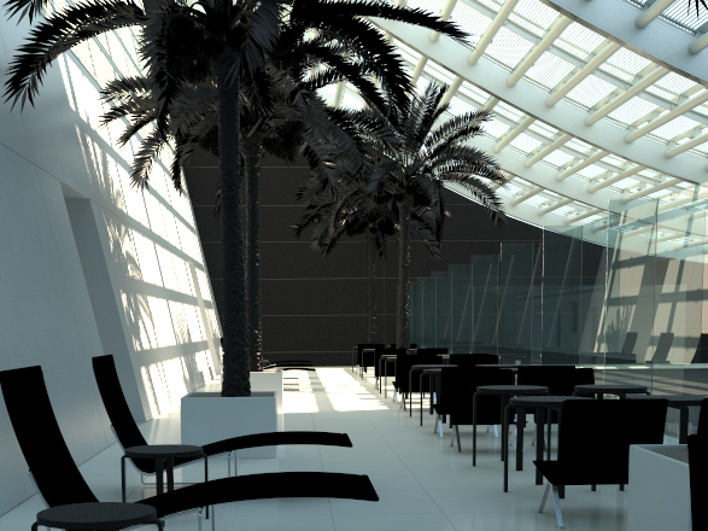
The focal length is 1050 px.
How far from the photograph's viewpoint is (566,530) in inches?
273

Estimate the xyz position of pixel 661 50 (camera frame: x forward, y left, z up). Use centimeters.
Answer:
(1799, -493, 336)

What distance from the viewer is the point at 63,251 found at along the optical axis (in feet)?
40.7

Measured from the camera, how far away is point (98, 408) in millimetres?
12001

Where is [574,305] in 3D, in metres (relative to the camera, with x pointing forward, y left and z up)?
(14.01, -2.89, -0.55)

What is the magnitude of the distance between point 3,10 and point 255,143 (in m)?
5.40

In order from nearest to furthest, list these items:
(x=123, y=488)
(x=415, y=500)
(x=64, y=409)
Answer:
(x=123, y=488)
(x=415, y=500)
(x=64, y=409)

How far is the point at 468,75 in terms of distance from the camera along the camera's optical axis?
945 inches

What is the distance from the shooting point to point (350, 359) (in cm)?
3617

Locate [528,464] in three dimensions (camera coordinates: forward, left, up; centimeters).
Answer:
(1034, -174, -196)

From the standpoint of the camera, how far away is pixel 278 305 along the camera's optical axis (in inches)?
1422

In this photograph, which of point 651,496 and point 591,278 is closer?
point 651,496

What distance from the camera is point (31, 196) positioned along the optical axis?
11.5 meters

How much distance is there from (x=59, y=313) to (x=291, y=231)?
2274 centimetres

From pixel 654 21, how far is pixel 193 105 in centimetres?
760

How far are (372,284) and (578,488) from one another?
24471 mm

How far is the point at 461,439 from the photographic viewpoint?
12605mm

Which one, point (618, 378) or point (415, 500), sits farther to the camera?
point (618, 378)

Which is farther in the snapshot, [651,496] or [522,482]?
[522,482]

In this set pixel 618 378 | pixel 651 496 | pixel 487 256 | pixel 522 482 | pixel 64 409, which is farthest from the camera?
pixel 487 256

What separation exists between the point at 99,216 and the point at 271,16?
653 centimetres

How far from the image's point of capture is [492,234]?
36.7 m

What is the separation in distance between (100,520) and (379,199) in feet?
68.1
